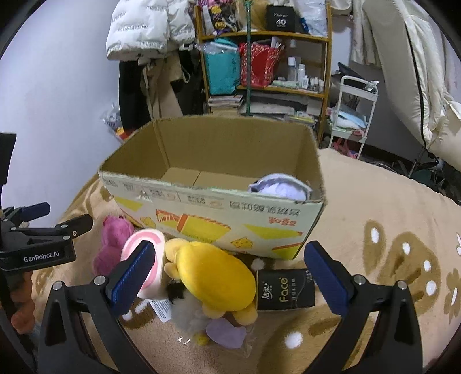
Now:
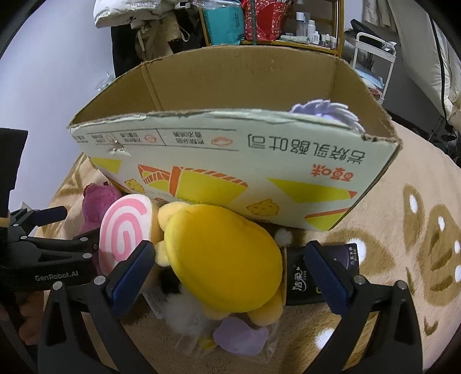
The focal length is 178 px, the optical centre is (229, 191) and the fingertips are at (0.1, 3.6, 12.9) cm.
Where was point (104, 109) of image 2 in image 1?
[125, 157]
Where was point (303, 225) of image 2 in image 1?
[272, 255]
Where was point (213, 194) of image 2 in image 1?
[208, 232]
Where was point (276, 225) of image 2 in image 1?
[252, 256]
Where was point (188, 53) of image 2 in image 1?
[192, 118]
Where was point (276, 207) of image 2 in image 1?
[250, 242]
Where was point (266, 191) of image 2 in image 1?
[243, 232]
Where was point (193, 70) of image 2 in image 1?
[195, 132]
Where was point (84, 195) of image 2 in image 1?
[104, 224]
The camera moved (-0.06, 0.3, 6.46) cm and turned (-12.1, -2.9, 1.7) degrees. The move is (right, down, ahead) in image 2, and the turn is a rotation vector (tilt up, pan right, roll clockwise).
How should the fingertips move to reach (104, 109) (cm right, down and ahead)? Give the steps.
Same point in image 1: (125, 157)
Lens distortion: too large to triangulate
Depth by eye ≈ 14.1 cm
Right of the camera ≈ -13.4 cm
Down from the camera ≈ -8.8 cm
From the fingertips = (right, down, depth) - fingertips = (-13.4, -8.8, 14.1) - (0.1, 3.6, 12.9) = (-13.5, -12.4, 1.2) cm
If I closed now, would that point be between the fingertips? no
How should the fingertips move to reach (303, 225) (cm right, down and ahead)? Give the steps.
Same point in image 1: (272, 255)
Lens distortion: too large to triangulate
Depth by eye ≈ 13.8 cm
Right of the camera ≈ 6.2 cm
Down from the camera ≈ 2.8 cm
From the fingertips = (right, down, depth) - fingertips = (6.2, 2.8, 13.8) - (0.1, 3.6, 12.9) = (6.1, -0.8, 0.9) cm
If I closed now, would that point be between the fingertips? no
